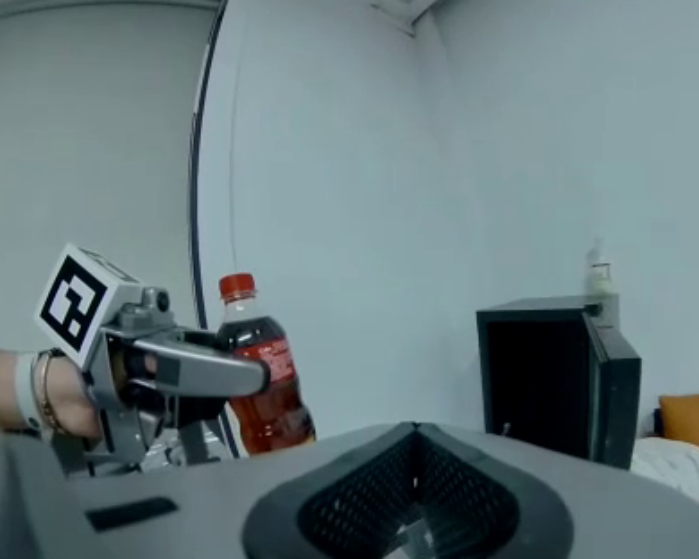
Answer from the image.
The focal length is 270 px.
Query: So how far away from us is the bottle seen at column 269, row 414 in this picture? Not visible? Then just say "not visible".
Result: roughly 20.2 cm
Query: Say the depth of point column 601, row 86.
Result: roughly 58.6 cm
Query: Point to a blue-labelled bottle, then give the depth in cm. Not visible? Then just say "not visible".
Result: not visible
